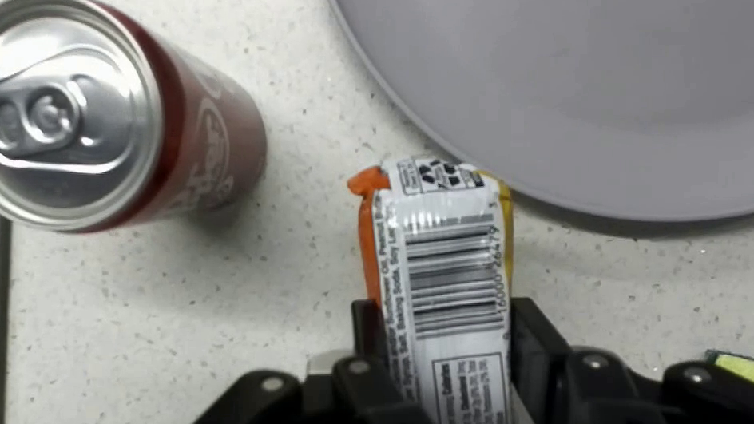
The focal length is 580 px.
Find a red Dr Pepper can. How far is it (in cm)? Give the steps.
Position in the image: (103, 134)
Edges: (37, 226), (154, 35)
Size in the image = sqrt((154 - 37)**2 + (226 - 35)**2) = 224 px
True size ~ 5.3 cm
Depth = focal length * true size / size in the image = 580 * 5.3 / 224 = 13.7 cm
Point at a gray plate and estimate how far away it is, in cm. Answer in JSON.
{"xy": [646, 104], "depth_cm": 21.5}
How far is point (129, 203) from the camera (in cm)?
13.8
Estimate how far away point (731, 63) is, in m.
0.210
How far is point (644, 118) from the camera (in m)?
0.215
